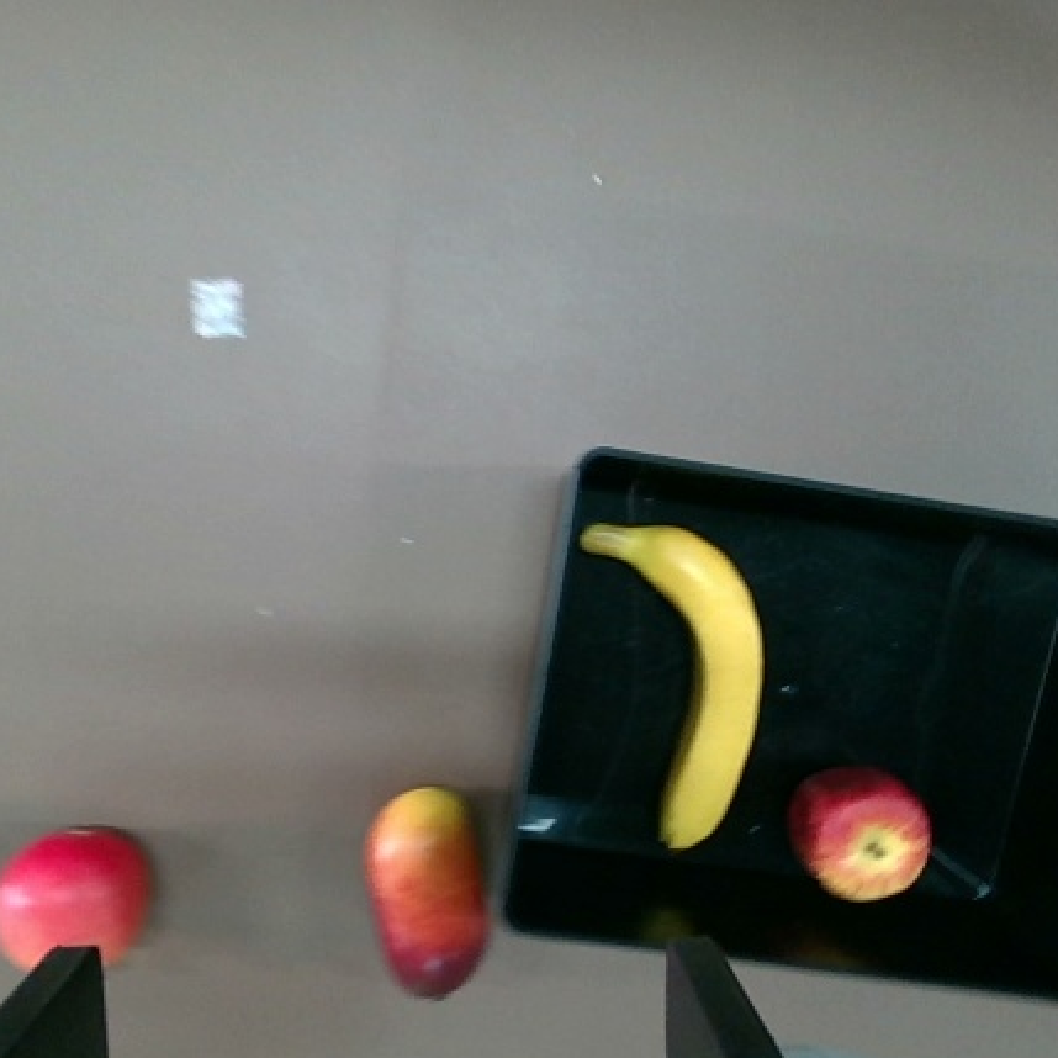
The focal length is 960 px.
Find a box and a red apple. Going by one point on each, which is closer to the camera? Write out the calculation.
Box: at (1012, 659), depth ≈ 55.8 cm
Red apple: at (857, 824), depth ≈ 50.6 cm
Depths: 50.6 < 55.8
Closer: red apple
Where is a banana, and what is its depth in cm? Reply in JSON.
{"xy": [676, 561], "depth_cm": 50.1}
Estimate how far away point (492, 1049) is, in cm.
59.2
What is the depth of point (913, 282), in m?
0.521
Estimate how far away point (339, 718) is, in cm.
55.5
